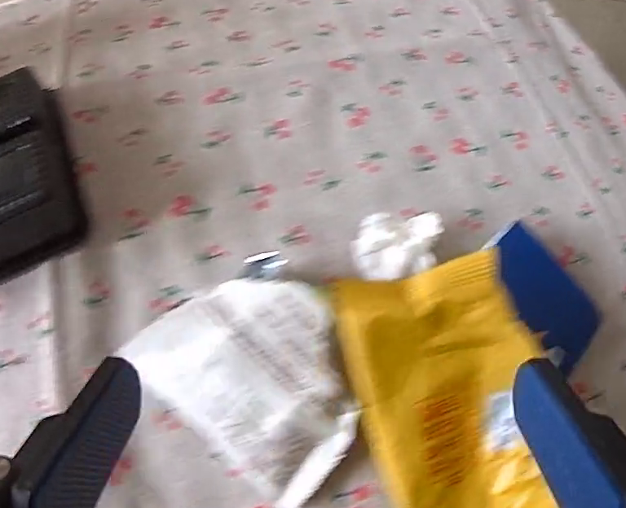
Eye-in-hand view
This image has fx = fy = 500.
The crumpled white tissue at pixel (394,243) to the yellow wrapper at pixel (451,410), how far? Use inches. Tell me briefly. Around 3.4 inches.
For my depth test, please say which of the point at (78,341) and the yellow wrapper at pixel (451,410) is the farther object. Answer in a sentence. It would be the point at (78,341).
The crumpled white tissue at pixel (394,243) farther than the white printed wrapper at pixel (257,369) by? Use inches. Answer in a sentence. The crumpled white tissue at pixel (394,243) is farther by 1.6 inches.
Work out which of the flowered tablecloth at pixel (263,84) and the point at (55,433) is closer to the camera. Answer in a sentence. The point at (55,433) is nearer.
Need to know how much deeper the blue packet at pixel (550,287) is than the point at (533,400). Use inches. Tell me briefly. 4.6 inches.
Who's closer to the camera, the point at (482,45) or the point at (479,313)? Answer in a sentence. The point at (479,313) is nearer.
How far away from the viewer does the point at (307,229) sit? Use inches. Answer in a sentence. I'd estimate 9.5 inches.
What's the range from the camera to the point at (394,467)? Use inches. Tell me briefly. Somewhere near 6.2 inches.
